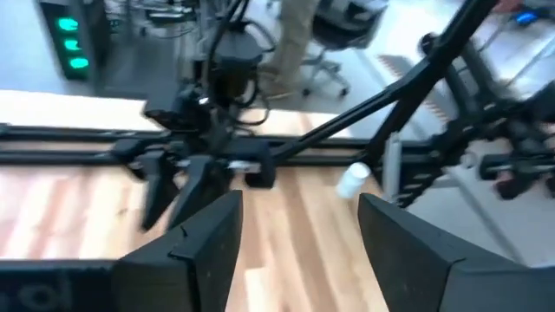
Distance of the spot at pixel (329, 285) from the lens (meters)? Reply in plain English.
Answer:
About 0.44 meters from the camera.
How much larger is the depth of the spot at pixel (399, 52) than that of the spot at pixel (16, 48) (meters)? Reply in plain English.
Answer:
Looks like 1.52 meters.
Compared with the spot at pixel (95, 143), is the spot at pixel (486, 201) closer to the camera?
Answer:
nope
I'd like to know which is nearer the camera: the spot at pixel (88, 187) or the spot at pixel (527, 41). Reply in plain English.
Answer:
The spot at pixel (88, 187), I think.
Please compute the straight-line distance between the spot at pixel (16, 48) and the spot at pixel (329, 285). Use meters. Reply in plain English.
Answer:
The distance is about 2.54 meters.
